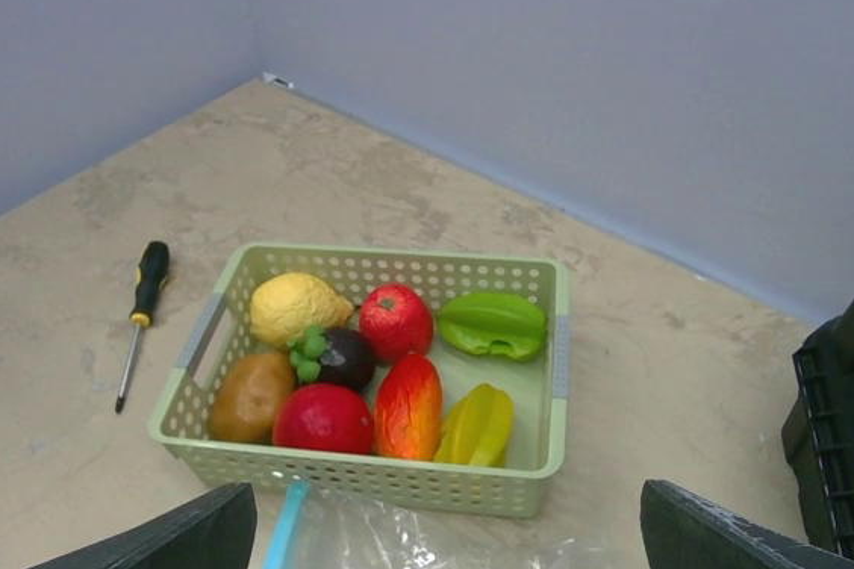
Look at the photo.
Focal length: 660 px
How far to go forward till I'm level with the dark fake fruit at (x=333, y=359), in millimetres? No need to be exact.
289
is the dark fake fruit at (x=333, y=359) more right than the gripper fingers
No.
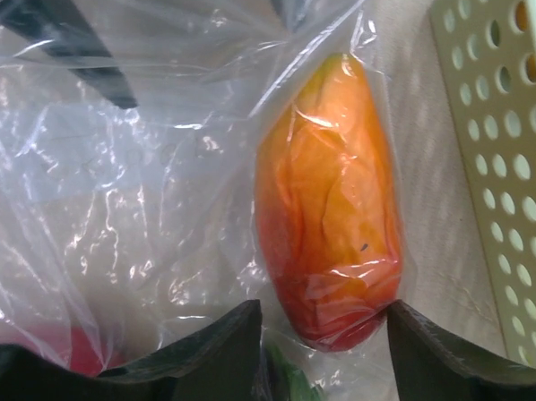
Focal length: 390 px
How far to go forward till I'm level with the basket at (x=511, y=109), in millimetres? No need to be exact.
30
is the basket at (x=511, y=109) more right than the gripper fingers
Yes.
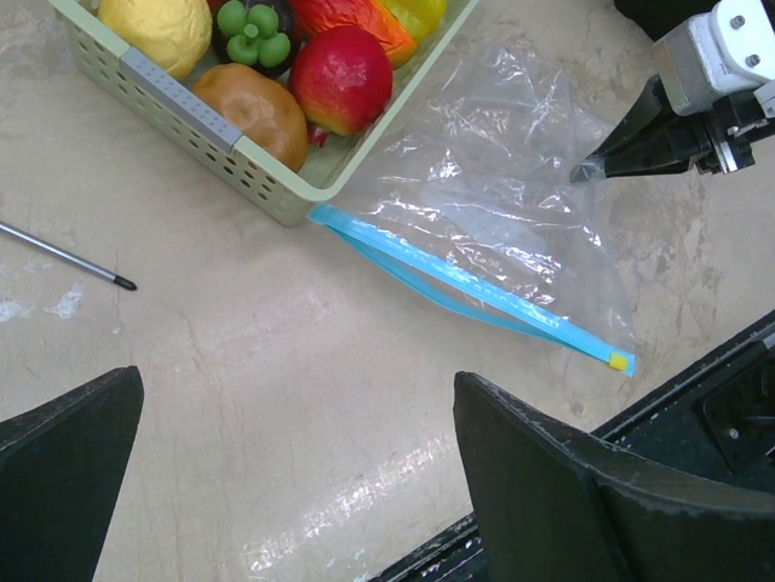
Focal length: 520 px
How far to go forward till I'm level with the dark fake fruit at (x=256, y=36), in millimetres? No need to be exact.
272
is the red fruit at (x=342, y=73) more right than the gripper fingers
Yes.
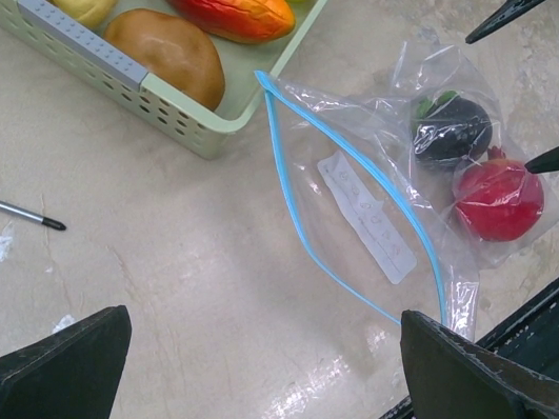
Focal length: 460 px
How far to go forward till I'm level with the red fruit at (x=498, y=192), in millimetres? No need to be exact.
201
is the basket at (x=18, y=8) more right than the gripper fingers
No.
